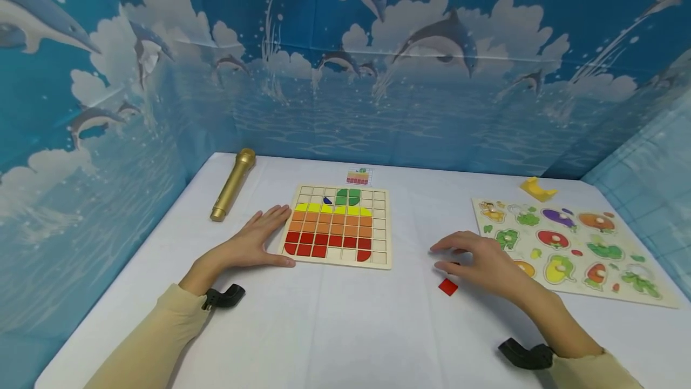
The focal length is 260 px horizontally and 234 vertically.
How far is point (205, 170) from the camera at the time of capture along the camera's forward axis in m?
0.669

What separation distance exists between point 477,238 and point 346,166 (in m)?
0.374

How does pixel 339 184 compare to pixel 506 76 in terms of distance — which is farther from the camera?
pixel 339 184

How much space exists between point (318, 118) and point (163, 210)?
0.420 metres

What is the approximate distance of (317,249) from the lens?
50.7 cm

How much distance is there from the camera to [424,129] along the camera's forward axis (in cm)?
59.5

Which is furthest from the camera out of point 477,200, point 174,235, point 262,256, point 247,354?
point 477,200

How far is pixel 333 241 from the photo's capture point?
51.9 centimetres

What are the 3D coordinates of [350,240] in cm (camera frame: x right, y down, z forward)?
(3.0, 10.5, 52.0)

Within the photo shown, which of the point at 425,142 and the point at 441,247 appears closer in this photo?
the point at 441,247

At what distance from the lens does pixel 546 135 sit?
561 millimetres

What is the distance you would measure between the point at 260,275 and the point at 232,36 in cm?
48.3

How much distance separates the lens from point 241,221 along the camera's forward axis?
1.818 feet

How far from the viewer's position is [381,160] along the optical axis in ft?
2.262

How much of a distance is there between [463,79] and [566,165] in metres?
0.392

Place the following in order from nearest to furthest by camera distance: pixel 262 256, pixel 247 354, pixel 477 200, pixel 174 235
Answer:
pixel 247 354 → pixel 262 256 → pixel 174 235 → pixel 477 200

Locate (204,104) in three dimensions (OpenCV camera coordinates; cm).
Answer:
(-30.1, -22.8, 58.9)

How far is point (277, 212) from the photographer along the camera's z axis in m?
0.564

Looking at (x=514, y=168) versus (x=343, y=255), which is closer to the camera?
(x=343, y=255)

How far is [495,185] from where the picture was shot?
2.083ft

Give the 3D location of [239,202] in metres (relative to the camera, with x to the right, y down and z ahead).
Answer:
(-0.224, 0.021, 0.595)

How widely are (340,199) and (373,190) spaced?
0.086m

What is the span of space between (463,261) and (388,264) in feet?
0.462
